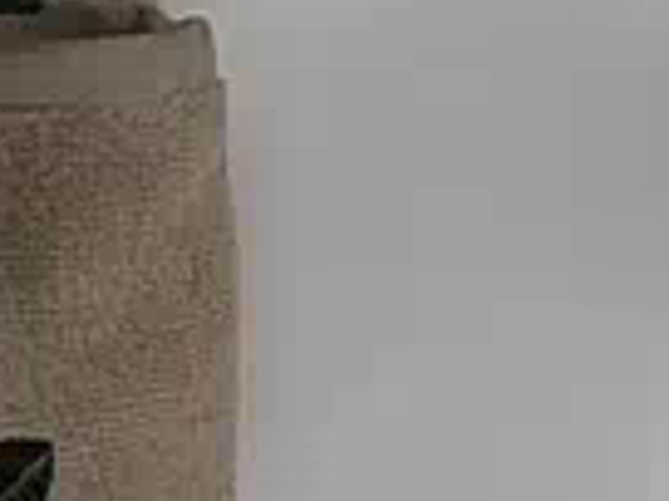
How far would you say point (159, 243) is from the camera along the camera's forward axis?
24.5 cm

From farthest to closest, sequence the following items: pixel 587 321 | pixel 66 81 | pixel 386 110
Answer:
pixel 587 321 → pixel 386 110 → pixel 66 81

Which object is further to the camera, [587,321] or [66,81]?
[587,321]

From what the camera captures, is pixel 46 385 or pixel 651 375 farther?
pixel 651 375

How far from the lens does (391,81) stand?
0.34 meters

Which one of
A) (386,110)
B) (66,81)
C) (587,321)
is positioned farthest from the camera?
(587,321)

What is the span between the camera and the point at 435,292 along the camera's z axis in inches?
13.96

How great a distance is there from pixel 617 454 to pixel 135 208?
0.796ft

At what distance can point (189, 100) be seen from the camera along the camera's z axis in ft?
0.80

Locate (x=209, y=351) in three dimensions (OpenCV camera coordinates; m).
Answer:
(-0.029, 0.024, 0.259)

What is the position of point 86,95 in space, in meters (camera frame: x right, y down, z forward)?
(-0.052, -0.033, 0.230)

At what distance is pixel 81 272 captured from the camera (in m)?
0.24

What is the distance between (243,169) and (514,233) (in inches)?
4.35

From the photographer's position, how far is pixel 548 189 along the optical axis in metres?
0.39

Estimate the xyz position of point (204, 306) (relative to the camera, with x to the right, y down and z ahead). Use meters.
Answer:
(-0.030, 0.013, 0.257)

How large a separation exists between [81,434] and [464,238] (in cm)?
16.1

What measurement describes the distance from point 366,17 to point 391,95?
26 millimetres

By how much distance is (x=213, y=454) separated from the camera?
26.6 centimetres

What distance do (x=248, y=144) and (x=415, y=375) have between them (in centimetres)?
9.5

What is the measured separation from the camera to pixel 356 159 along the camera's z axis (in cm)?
33.6

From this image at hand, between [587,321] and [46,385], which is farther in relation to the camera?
[587,321]

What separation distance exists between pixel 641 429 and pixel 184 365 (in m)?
0.23

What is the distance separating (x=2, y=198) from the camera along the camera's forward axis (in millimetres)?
230
